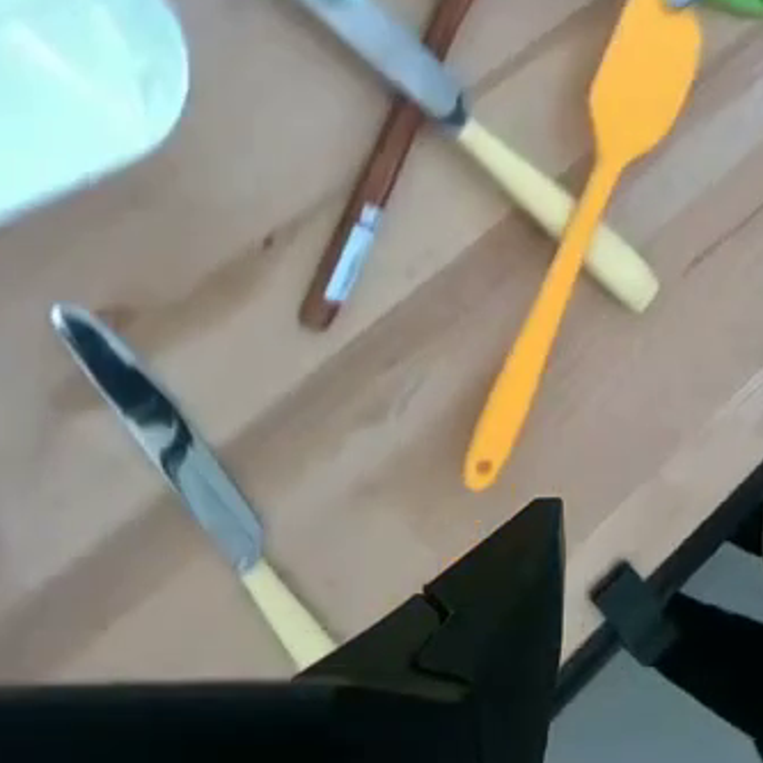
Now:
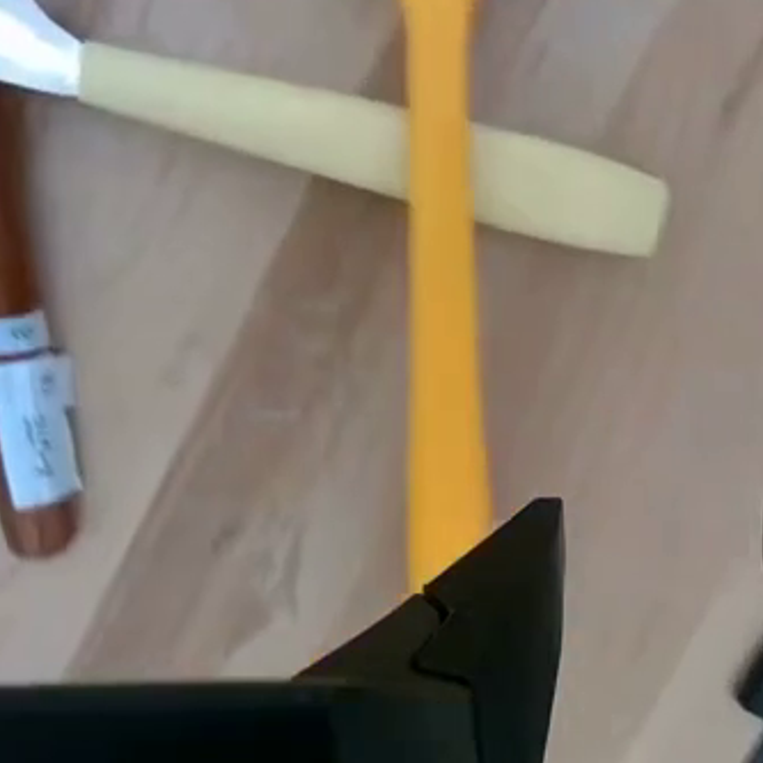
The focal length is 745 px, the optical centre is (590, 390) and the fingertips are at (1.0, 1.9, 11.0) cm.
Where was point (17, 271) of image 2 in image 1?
[389, 188]
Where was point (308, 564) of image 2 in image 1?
[418, 395]
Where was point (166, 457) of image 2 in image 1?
[387, 306]
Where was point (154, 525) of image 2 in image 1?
[363, 338]
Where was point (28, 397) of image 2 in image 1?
[361, 246]
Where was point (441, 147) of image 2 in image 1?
[584, 227]
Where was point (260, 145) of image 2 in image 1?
[514, 185]
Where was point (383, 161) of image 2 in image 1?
[559, 220]
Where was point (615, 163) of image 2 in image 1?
[644, 263]
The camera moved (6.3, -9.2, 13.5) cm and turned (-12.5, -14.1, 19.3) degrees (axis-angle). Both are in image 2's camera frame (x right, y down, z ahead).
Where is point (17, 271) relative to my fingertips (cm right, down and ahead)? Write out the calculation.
Same point in image 1: (389, 188)
Lens distortion: small
Without the rotation = (389, 188) rotated by (12.5, 14.1, -19.3) degrees = (482, 69)
Parallax in x = 482 − 17 = 465 px
Pixels from centre = 482 − 590 = -108 px
Depth = (focal length × move right − pixels from centre × move ahead) ÷ parallax = (745 × 6.3 − (-108) × 13.5) ÷ 465 = (4693.5 − (-1458)) ÷ 465 = 6151.5 ÷ 465 = 13.2 cm
Right of the camera = (x − centre x) × depth ÷ focal length = (17 − 590) × 13.2 ÷ 745 = -10.2 cm
Down from the camera = (y − centre y) × depth ÷ focal length = (271 − 390) × 13.2 ÷ 745 = -2.1 cm
Offset = (right, down, depth) − fingertips = (-10.2, -2.1, 13.2) − (1.0, 1.9, 11.0) = (-11.2, -4.0, 2.2) cm
Is that point where the fingertips would close? no
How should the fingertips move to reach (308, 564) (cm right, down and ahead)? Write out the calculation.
Same point in image 1: (418, 395)
Lens distortion: small
Without the rotation = (418, 395) rotated by (12.5, 14.1, -19.3) degrees = (584, 260)
Parallax in y = 260 − 564 = -304 px
Pixels from centre = 260 − 390 = -130 px
Depth = (focal length × move down − pixels from centre × move ahead) ÷ parallax = (745 × (-9.2) − (-130) × 13.5) ÷ (-304) = (-6854 − (-1755)) ÷ (-304) = -5099 ÷ (-304) = 16.8 cm
Right of the camera = (x − centre x) × depth ÷ focal length = (308 − 590) × 16.8 ÷ 745 = -6.4 cm
Down from the camera = (y − centre y) × depth ÷ focal length = (564 − 390) × 16.8 ÷ 745 = 3.9 cm
Offset = (right, down, depth) − fingertips = (-6.4, 3.9, 16.8) − (1.0, 1.9, 11.0) = (-7.4, 2.0, 5.8) cm
Is that point where the fingertips would close? no
